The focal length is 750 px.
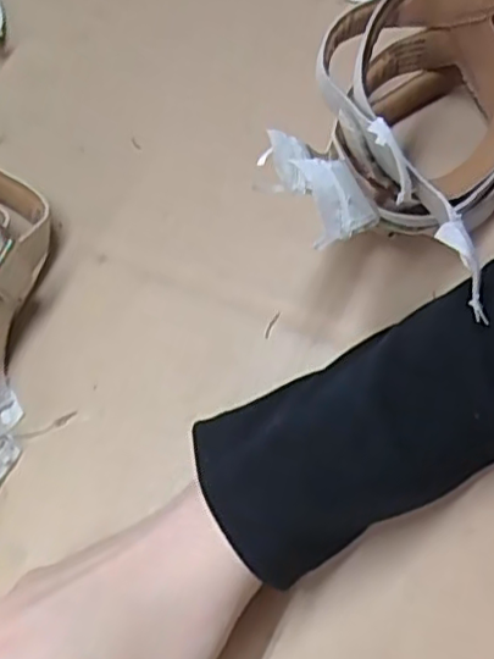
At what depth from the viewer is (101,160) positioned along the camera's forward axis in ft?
1.32

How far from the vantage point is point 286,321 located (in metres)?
0.35

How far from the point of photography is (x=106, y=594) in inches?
10.09

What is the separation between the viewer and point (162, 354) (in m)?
0.35

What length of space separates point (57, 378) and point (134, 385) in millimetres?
35

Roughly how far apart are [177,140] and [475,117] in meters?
0.16

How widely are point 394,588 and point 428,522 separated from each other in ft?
0.09

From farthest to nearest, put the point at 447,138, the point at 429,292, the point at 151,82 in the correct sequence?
the point at 151,82 > the point at 447,138 > the point at 429,292

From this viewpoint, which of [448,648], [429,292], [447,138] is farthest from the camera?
[447,138]

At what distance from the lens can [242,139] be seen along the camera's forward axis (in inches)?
15.73

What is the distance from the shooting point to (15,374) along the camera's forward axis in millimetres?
357

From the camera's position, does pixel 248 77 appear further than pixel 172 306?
Yes

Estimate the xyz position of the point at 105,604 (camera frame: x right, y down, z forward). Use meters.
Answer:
(-0.044, 0.086, 0.255)

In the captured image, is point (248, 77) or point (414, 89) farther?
point (248, 77)

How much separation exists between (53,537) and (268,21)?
29.3 cm

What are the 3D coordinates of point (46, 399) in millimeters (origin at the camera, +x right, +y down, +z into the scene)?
(-87, 30, 349)

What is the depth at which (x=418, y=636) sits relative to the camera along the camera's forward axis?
0.29 m

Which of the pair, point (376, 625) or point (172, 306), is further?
point (172, 306)

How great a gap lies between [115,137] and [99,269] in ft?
0.27

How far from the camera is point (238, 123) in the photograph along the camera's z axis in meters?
0.41

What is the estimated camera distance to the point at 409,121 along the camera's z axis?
0.38m

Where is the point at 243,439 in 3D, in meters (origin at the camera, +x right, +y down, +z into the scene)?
(-0.001, 0.040, 0.284)

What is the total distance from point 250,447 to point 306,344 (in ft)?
0.25
